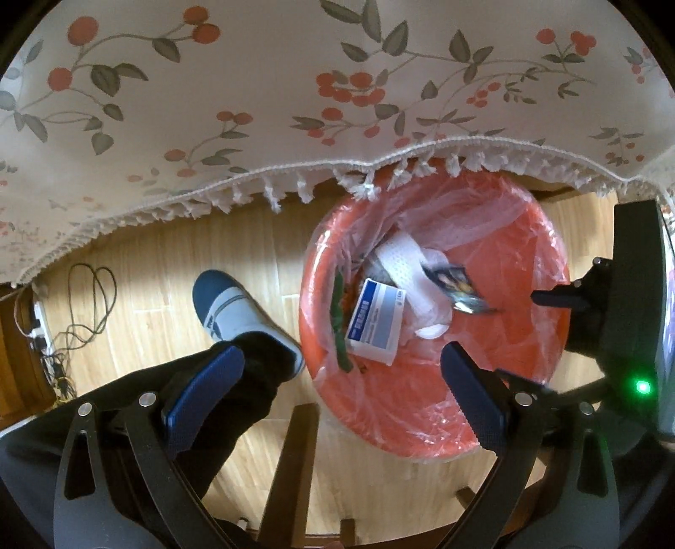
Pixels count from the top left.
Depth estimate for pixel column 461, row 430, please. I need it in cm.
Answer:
It's about 23.0 centimeters away.
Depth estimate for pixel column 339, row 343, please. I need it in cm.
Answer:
It's about 26.0 centimeters away.
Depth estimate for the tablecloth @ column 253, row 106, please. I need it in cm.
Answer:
It's about 8.6 centimeters away.
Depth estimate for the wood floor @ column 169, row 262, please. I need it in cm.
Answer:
It's about 50.0 centimeters away.
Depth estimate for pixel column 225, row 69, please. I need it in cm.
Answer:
It's about 6.2 centimeters away.
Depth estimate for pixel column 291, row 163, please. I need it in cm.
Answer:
It's about 14.1 centimeters away.
